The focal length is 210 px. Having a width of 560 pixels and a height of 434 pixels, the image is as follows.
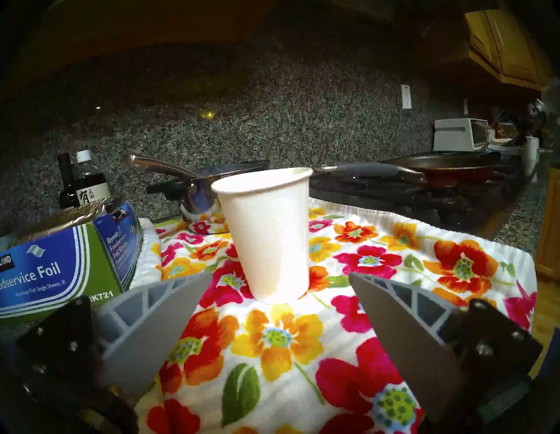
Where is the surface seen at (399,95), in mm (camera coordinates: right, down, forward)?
(548, -560, 880)

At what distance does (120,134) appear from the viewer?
46.9 cm

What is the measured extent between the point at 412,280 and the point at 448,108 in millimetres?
1489

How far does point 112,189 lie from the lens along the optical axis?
48.9cm

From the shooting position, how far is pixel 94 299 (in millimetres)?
208

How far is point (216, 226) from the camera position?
14.56 inches

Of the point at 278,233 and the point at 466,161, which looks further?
the point at 466,161

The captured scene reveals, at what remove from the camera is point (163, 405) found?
0.313 ft

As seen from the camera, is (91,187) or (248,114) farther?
(248,114)

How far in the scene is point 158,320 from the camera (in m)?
0.072

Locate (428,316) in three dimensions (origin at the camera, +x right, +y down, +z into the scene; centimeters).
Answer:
(5.0, 3.4, 6.5)

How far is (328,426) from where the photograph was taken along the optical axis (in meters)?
0.086

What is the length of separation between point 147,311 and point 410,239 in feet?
0.868

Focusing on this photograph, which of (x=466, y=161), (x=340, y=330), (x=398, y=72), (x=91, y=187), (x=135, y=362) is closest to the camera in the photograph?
(x=135, y=362)

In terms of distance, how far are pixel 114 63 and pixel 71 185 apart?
1.044 ft

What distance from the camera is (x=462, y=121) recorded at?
89.3 cm

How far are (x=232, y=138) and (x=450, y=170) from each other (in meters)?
0.525
